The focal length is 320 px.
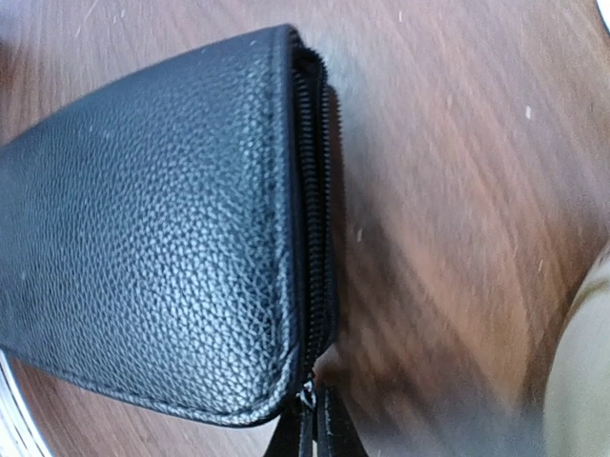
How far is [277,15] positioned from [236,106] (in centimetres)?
6.2

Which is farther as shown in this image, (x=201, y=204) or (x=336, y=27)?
(x=336, y=27)

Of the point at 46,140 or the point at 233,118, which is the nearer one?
the point at 233,118

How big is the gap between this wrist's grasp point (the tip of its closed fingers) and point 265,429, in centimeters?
2.8

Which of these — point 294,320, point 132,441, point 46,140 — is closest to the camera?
point 294,320

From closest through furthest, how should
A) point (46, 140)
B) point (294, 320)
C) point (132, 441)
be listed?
point (294, 320) < point (46, 140) < point (132, 441)

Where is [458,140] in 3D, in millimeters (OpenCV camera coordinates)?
(46, -27, 90)

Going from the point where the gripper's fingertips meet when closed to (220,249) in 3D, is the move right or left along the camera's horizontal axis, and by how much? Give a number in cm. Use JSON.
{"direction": "left", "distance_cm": 2.0}

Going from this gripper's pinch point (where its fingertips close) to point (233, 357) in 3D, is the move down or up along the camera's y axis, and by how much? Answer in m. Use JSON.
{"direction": "up", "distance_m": 0.028}

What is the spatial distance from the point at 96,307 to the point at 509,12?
0.166 m

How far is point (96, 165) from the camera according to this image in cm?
7.7

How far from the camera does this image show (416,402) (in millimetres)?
91

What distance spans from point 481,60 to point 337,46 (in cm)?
5.0

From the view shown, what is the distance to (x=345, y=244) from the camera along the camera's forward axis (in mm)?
97

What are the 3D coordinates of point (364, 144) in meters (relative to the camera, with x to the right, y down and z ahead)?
(0.017, -0.025, 0.096)

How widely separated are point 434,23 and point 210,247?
102 millimetres

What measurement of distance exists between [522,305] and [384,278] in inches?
1.86

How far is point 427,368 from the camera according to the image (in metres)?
0.091

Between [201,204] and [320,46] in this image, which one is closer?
[201,204]

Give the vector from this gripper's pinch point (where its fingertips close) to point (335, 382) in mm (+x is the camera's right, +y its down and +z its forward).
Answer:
(7, -4, 5)

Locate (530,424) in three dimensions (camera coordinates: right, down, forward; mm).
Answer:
(80, 71, 82)

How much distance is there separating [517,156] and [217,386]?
0.105 metres

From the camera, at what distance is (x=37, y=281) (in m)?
0.081

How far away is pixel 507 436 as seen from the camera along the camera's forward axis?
84mm

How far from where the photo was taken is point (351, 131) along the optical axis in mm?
97

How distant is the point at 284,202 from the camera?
0.064 metres

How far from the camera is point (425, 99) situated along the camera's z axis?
92 millimetres
